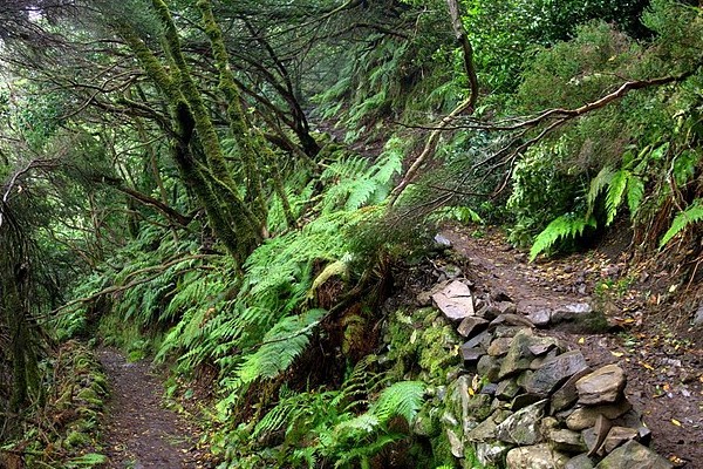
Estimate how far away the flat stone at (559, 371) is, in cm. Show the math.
Edges: (528, 393), (581, 353)
True span ≈ 38.3 cm
Span in pixels = √((581 - 528)² + (393 - 353)²) = 66 px
Focal length ≈ 550 px
Depth = focal length · true span / span in pixels = 550 · 38.3 / 66 = 319.2 cm
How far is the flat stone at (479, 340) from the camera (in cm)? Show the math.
Edges: (462, 347), (489, 331)
True span ≈ 22.3 cm
Span in pixels = √((489 - 462)² + (347 - 331)²) = 31 px
Depth = focal length · true span / span in pixels = 550 · 22.3 / 31 = 395.6 cm
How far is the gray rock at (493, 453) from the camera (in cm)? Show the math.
Edges: (475, 448), (510, 448)
True span ≈ 20.9 cm
Span in pixels = 510 - 475 = 35 px
Depth = focal length · true span / span in pixels = 550 · 20.9 / 35 = 328.4 cm
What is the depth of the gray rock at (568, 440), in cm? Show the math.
Edges: (548, 440), (583, 442)
True span ≈ 18.0 cm
Span in pixels = √((583 - 548)² + (442 - 440)²) = 35 px
Depth = focal length · true span / span in pixels = 550 · 18.0 / 35 = 282.9 cm
